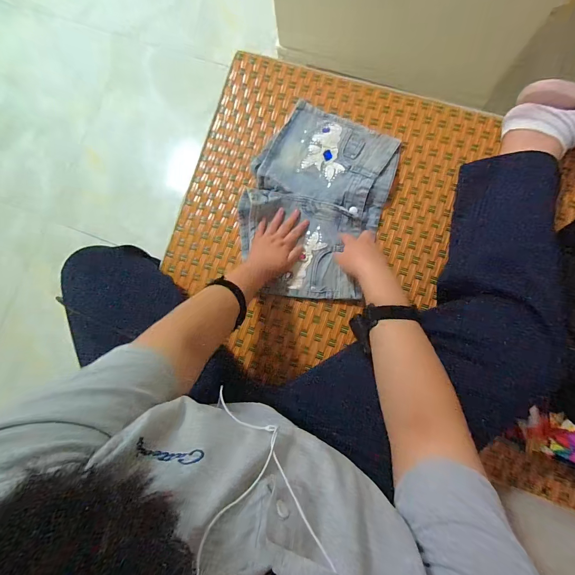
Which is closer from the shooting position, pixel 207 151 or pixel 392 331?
pixel 392 331

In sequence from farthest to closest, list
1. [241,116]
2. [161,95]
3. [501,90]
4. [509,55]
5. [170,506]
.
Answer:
[161,95], [501,90], [509,55], [241,116], [170,506]

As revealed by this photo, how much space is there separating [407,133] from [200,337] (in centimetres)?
59.6

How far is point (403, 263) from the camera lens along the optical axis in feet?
2.025

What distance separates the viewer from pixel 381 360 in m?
0.437

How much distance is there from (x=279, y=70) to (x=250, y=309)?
540 millimetres

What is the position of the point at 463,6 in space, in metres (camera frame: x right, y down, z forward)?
(0.483, -0.773, 0.836)

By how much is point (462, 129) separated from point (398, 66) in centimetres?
56.6

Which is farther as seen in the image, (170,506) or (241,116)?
(241,116)

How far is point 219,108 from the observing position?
695 millimetres

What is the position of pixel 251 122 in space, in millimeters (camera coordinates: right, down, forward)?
(-80, -371, 683)

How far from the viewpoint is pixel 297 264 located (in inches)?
24.69

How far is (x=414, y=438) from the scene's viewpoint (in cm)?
38.8

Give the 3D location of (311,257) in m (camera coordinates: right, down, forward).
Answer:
(0.049, -0.061, 0.625)

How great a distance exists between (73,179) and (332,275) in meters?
1.278

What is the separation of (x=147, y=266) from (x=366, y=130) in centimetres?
55.2

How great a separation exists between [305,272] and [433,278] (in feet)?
0.840

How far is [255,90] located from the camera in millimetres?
691

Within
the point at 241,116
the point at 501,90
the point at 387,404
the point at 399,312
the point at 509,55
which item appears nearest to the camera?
the point at 387,404

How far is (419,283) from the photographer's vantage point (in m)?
0.609

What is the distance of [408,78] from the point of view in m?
1.035

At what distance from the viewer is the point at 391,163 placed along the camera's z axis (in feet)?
2.058

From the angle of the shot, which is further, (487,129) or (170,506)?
(487,129)
